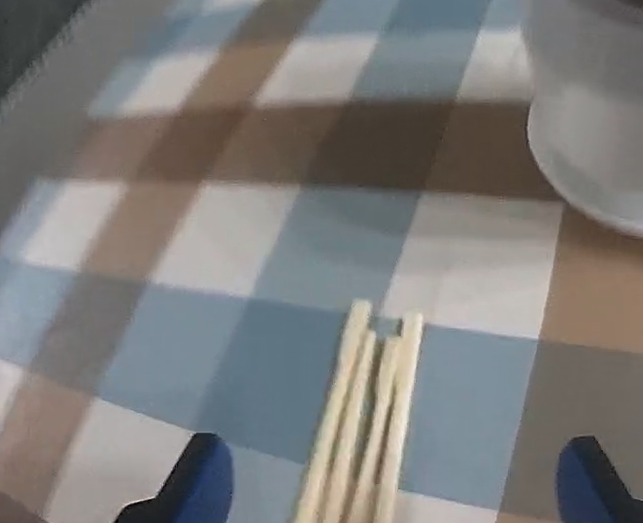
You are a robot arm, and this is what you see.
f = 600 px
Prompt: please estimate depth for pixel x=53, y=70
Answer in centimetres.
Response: Somewhere near 82.7 cm.

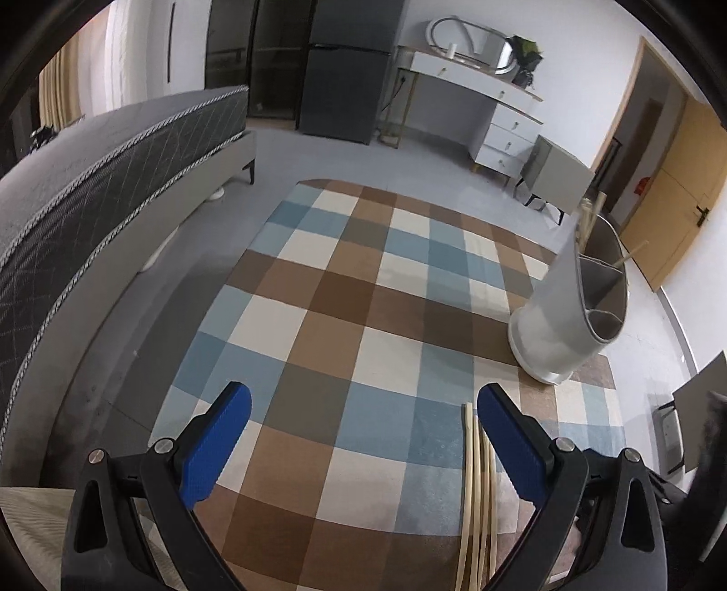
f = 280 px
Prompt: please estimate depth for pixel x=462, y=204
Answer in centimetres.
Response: Somewhere near 128.6 cm.

